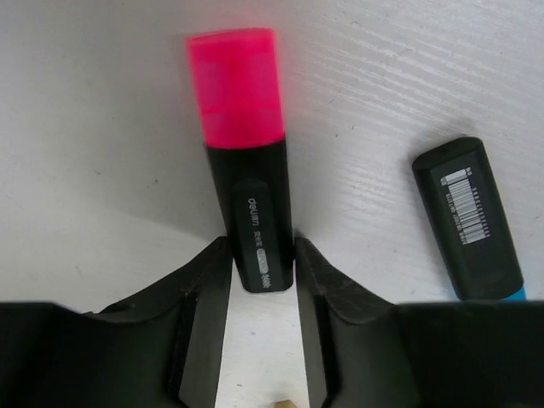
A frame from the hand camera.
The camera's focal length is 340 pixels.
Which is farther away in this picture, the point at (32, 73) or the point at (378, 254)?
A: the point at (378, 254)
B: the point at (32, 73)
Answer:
A: the point at (378, 254)
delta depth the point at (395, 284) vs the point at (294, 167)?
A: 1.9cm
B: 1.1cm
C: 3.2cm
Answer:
C: 3.2cm
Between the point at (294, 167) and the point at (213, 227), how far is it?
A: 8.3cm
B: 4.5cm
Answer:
B: 4.5cm
